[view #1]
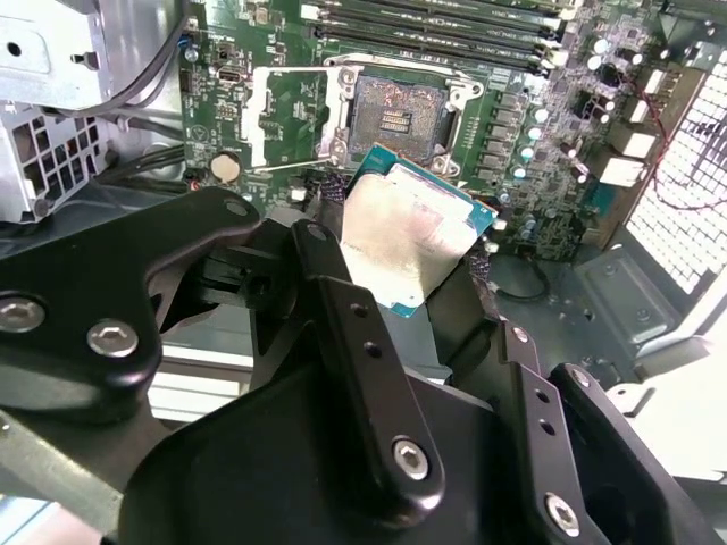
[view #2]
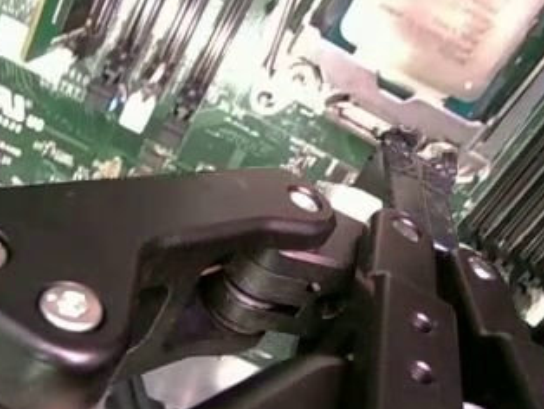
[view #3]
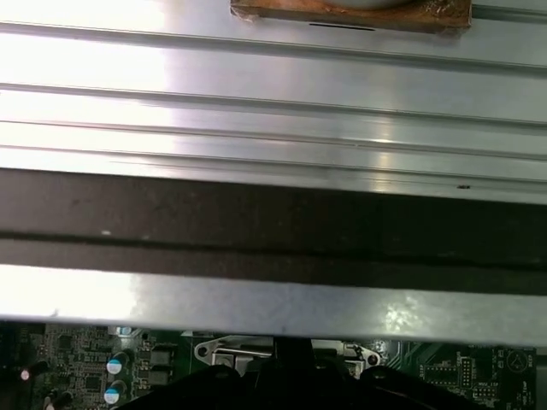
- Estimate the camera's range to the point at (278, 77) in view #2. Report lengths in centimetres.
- From where the picture was taken, the point at (278, 77) in view #2 is about 18.9 cm away.
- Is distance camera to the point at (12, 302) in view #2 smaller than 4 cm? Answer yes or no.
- no
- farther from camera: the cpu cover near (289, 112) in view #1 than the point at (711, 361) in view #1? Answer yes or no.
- yes
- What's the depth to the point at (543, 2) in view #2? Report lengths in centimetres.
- The distance from the camera to the point at (543, 2) in view #2 is 17.0 cm.
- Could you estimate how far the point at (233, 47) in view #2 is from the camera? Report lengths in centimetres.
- Seen from the camera, the point at (233, 47) in view #2 lies at a depth of 19.0 cm.
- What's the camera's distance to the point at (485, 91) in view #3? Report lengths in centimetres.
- In camera coordinates, the point at (485, 91) in view #3 has a depth of 23.0 cm.
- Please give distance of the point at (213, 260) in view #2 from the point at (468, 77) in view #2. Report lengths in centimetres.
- The segment joining the point at (213, 260) in view #2 and the point at (468, 77) in view #2 has a length of 10.8 cm.
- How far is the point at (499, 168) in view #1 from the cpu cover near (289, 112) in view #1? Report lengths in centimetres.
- The Euclidean distance from the point at (499, 168) in view #1 to the cpu cover near (289, 112) in view #1 measures 15.0 cm.
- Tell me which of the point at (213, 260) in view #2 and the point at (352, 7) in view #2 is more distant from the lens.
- In terms of distance to the camera, between the point at (213, 260) in view #2 and the point at (352, 7) in view #2 the larger belongs to the point at (352, 7) in view #2.
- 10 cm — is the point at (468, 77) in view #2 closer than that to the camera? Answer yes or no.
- no
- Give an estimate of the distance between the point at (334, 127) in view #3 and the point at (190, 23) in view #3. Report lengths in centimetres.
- The point at (190, 23) in view #3 lies at a distance from the point at (334, 127) in view #3 of about 11.7 cm.
